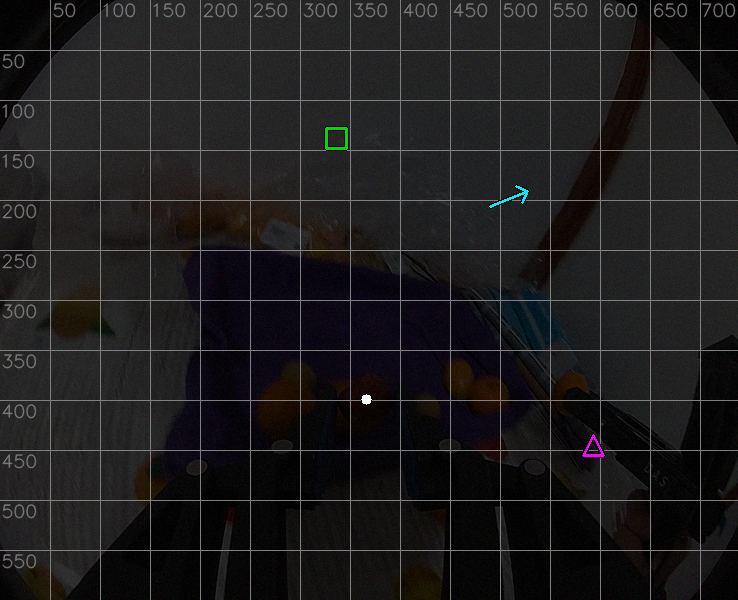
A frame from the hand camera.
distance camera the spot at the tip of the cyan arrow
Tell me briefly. 20.6 inches or so.
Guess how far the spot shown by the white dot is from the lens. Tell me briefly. Roughly 4.5 inches from the viewpoint.
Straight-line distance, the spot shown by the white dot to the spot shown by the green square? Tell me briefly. Approximately 15.4 inches.
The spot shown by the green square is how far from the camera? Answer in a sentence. The camera is 14.1 inches from the spot shown by the green square.
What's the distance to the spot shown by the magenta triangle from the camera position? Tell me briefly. About 10.6 inches from the camera.
